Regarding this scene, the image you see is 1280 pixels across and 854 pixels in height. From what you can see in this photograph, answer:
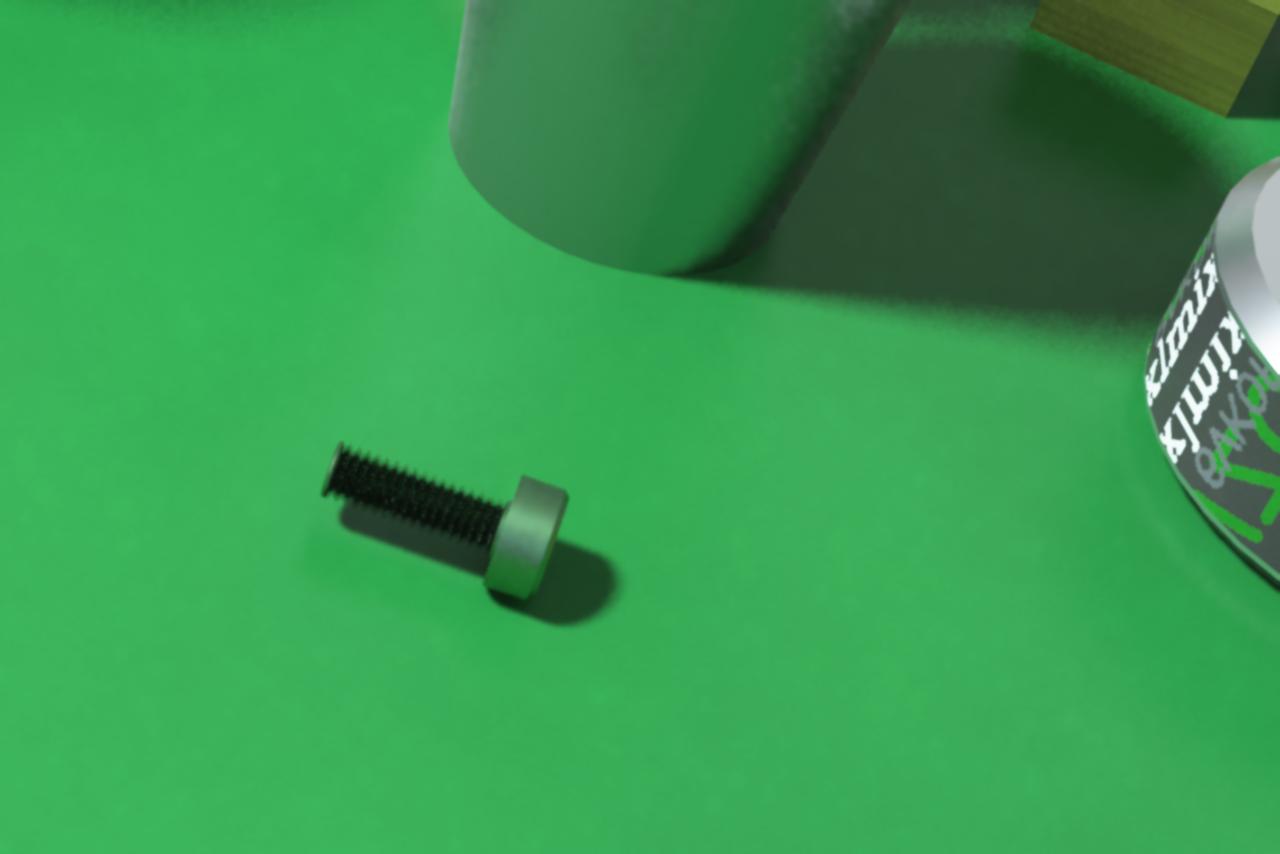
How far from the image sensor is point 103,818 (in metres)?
0.347

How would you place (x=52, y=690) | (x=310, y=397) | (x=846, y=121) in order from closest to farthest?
(x=52, y=690) → (x=310, y=397) → (x=846, y=121)

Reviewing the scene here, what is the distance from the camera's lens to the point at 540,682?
1.254 ft

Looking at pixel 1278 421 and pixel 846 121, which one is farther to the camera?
pixel 846 121

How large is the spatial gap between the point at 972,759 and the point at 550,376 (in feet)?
0.267

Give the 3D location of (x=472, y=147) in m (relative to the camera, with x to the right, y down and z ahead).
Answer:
(-0.025, -0.041, 0.450)

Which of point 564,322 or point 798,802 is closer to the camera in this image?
point 798,802

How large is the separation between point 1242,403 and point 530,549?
0.111 m

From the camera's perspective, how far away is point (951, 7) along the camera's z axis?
1.739 feet

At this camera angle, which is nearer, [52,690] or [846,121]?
[52,690]

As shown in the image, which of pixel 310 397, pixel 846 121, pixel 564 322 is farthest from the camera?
pixel 846 121

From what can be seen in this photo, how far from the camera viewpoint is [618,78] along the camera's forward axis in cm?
42.2

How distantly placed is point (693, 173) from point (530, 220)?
1.09 inches

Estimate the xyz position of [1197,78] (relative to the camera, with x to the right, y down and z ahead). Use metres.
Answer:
(0.097, -0.060, 0.527)

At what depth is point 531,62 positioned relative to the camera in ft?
1.409

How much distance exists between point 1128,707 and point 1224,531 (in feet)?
0.130

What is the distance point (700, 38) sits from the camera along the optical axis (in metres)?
0.414

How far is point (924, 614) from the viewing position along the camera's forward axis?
1.353 feet

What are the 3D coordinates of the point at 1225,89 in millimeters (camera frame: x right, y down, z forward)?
(101, -58, 526)

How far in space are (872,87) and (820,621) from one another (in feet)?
0.424

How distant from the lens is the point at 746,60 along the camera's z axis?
418 mm

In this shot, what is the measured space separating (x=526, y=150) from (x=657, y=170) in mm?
20

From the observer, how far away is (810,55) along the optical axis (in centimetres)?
42.1
